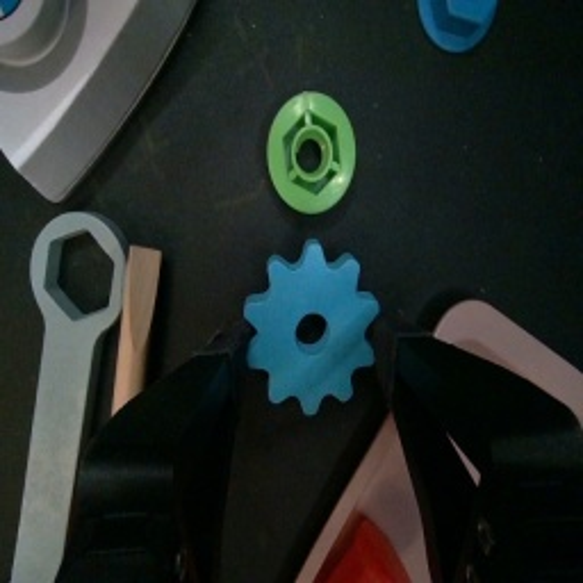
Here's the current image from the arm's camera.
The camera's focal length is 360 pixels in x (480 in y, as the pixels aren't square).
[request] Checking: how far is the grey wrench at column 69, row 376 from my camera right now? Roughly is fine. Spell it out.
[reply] five inches
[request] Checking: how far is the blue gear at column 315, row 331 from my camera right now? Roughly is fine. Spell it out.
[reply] six inches
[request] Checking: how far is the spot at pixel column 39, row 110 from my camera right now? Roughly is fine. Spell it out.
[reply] four inches
